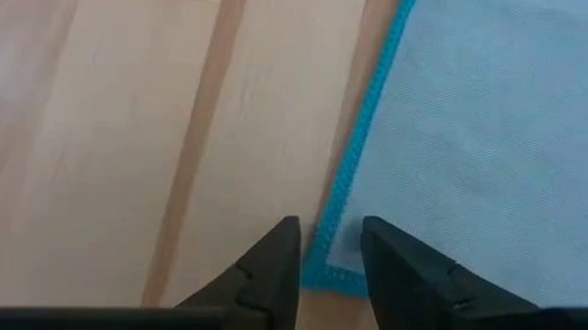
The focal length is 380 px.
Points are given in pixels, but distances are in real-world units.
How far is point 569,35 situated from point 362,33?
0.211 feet

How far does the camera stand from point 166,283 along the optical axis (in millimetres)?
109

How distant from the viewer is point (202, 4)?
116mm

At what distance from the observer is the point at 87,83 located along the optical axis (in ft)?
0.374

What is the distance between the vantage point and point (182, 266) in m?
0.110

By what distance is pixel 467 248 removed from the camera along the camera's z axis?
0.361 ft

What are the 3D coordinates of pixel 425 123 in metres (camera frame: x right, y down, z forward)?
(0.039, -0.012, 0.113)

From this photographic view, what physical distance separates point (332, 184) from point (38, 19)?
10.3 cm

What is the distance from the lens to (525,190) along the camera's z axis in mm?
112

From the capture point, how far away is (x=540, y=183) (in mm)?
112

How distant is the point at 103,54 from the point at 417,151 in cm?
9.9

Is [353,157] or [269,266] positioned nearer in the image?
[269,266]

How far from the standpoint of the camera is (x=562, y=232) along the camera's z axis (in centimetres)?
11.1

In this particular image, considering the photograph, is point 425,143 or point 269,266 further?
point 425,143

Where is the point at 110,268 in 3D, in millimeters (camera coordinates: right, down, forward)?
(-53, 30, 110)

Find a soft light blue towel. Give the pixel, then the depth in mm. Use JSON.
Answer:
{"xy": [528, 105], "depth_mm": 114}

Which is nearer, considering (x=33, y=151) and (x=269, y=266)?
(x=269, y=266)
